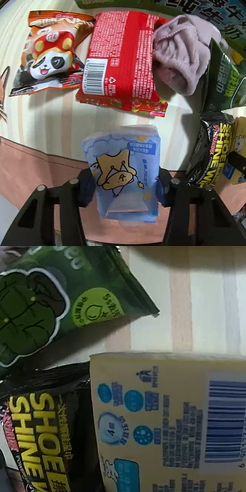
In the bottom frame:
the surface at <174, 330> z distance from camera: 10.4 cm
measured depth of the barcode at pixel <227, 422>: 6.7 cm
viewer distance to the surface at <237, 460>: 6.9 cm
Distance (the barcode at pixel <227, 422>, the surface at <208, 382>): 1.5 cm
